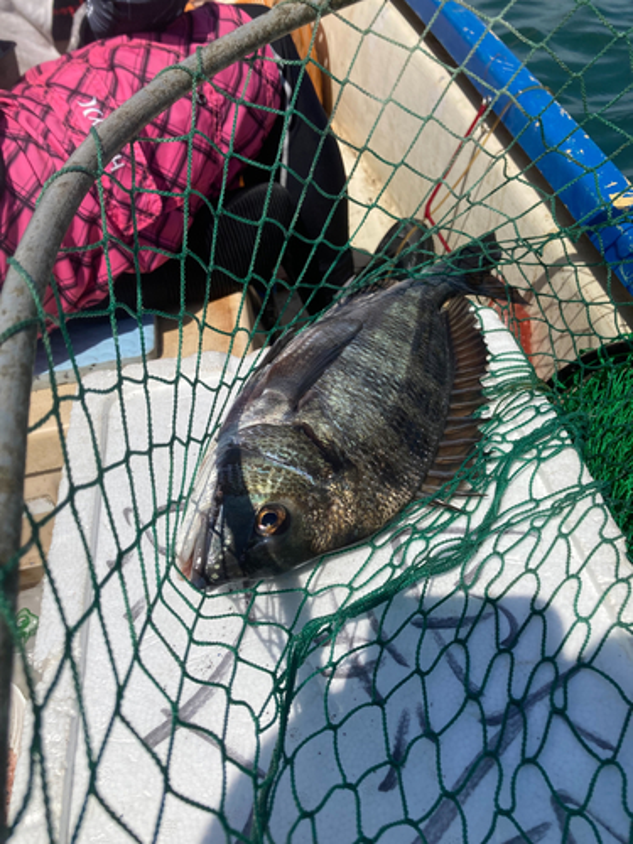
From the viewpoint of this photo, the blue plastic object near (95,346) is 34.3 inches away.
